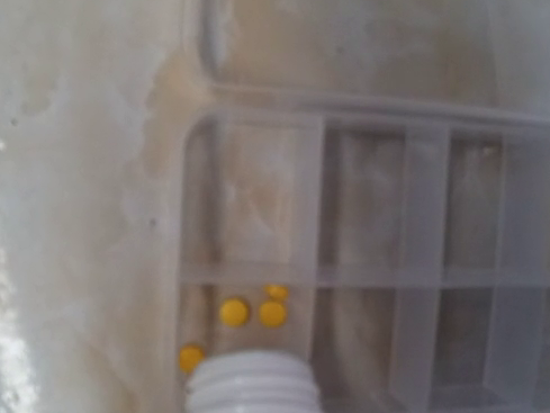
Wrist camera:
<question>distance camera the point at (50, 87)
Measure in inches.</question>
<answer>about 4.4 inches</answer>
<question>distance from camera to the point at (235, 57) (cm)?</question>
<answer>about 11.8 centimetres</answer>
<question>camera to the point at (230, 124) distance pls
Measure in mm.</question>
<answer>about 119 millimetres</answer>
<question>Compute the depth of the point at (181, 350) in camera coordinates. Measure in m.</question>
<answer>about 0.119 metres</answer>
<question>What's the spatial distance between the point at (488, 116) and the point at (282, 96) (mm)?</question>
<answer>about 49 millimetres</answer>
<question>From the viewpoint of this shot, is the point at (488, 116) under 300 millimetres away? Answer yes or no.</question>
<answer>yes</answer>
